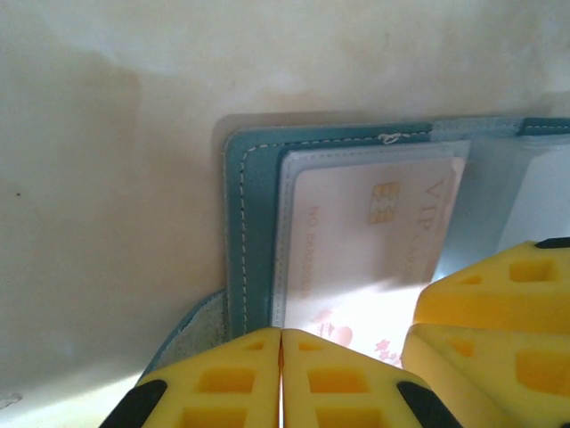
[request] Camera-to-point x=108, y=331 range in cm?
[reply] ~8.1 centimetres
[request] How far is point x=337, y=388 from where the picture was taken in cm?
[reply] ~7.1 centimetres
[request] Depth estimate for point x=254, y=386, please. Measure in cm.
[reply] ~6.2 centimetres
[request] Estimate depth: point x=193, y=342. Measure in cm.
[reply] ~8.7 centimetres
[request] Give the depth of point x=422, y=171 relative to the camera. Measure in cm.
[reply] ~9.3 centimetres
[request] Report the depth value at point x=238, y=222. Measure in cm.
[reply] ~8.0 centimetres
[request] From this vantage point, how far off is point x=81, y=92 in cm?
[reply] ~6.0 centimetres
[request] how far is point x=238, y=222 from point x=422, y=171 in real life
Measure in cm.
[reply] ~5.1 centimetres
